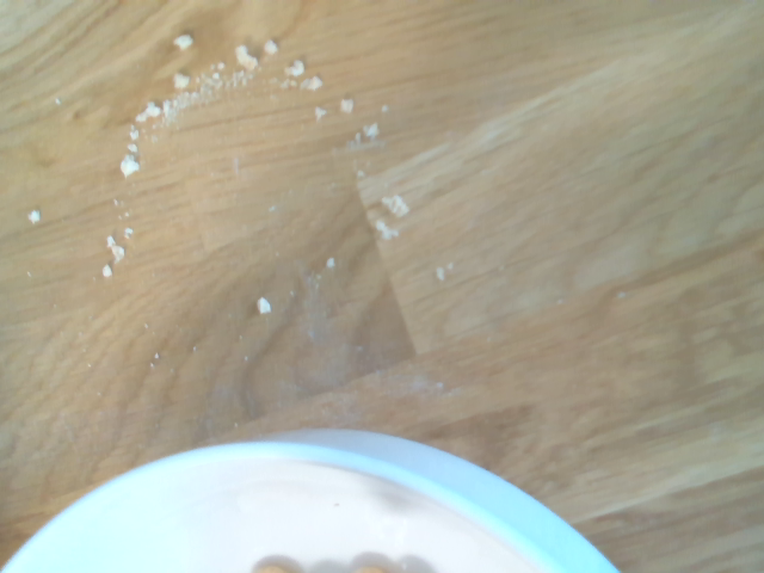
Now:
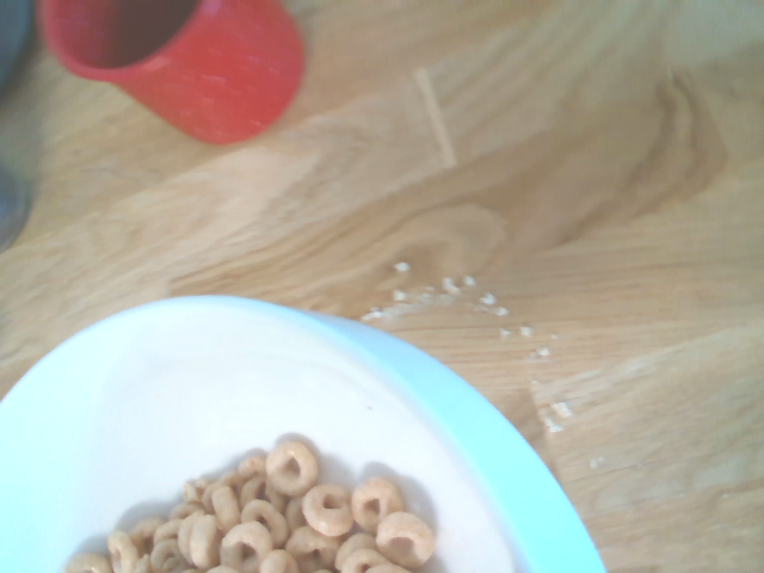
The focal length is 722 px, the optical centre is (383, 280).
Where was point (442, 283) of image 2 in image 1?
[236, 55]
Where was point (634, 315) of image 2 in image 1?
[489, 60]
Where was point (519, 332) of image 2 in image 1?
[340, 108]
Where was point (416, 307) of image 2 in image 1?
[204, 95]
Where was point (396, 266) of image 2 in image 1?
[178, 42]
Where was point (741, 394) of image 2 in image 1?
[638, 147]
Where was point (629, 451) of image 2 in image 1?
[488, 249]
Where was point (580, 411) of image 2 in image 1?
[422, 204]
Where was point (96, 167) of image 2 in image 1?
out of view
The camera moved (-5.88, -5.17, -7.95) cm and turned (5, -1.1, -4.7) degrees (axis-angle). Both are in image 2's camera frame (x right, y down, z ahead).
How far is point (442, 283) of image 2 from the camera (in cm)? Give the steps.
In image 1: (236, 55)
Lens distortion: small
Without the rotation = (236, 55) rotated by (-5, 1.1, 4.7) degrees = (269, 113)
Disparity in x = 269 - 442 = -173 px
Pixels from centre = 269 - 383 = -114 px
Depth = (focal length * move right - pixels from centre * move ahead) / disparity = (722 * (-5.88) - (-114) * (-7.95)) / (-173) = (-4245.36 - 906.3) / (-173) = -5151.66 / (-173) = 29.8 cm
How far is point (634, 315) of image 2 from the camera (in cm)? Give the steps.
In image 1: (489, 60)
Lens distortion: small
Without the rotation = (489, 60) rotated by (-5, 1.1, 4.7) degrees = (516, 136)
Disparity in y = 136 - 315 = -179 px
Pixels from centre = 136 - 280 = -144 px
Depth = (focal length * move down - pixels from centre * move ahead) / disparity = (722 * (-5.17) - (-144) * (-7.95)) / (-179) = (-3732.74 - 1144.8) / (-179) = -4877.54 / (-179) = 27.2 cm
